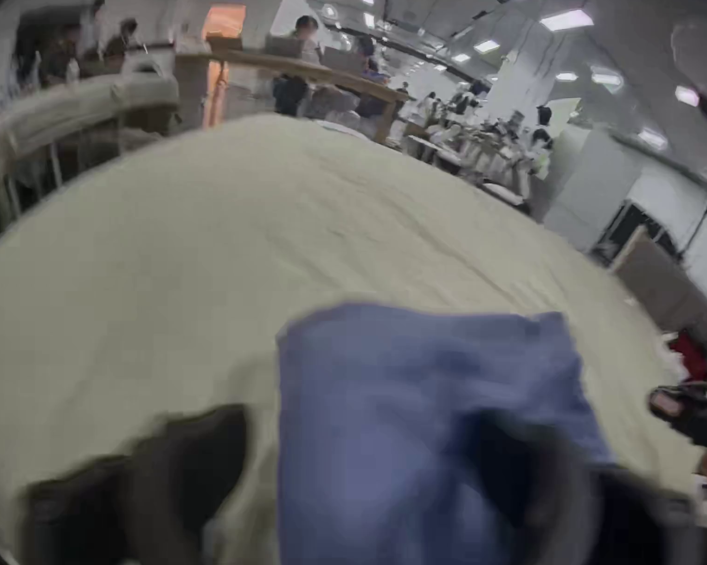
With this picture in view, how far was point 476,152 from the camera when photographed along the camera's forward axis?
3418 millimetres

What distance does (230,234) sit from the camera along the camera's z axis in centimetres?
24.0

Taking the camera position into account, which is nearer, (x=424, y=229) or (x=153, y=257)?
(x=153, y=257)

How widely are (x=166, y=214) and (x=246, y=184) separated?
0.124 metres

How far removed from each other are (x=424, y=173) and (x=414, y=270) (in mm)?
558

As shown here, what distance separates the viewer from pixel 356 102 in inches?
83.63

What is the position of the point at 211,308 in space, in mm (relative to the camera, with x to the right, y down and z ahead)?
(-103, 18, 173)

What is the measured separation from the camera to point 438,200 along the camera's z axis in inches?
21.52

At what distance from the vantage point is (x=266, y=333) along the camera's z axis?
175 millimetres

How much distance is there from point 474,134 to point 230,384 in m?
4.114

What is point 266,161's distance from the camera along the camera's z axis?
0.411 m

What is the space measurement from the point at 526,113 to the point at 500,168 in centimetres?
263.2

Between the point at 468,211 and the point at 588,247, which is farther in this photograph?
the point at 588,247

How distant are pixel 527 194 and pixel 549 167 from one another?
82.0 centimetres

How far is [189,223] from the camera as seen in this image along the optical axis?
0.233 metres

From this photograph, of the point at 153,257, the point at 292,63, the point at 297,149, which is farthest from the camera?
the point at 292,63

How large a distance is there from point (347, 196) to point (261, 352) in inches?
11.50

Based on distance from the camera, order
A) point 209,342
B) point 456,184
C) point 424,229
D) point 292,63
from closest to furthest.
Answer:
point 209,342, point 424,229, point 456,184, point 292,63

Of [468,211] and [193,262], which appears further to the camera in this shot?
[468,211]

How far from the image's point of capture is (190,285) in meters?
0.181

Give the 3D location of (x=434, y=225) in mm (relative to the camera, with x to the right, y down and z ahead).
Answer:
(134, -95, 419)

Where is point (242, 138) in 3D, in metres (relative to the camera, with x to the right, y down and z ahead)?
(-0.233, -0.303, 0.475)

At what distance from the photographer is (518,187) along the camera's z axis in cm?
267.0
